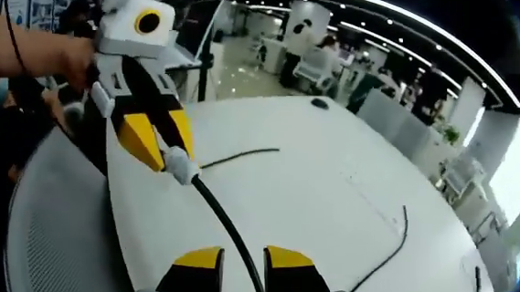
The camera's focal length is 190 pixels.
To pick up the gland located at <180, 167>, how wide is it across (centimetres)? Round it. 2
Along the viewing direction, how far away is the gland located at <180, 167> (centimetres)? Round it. 14
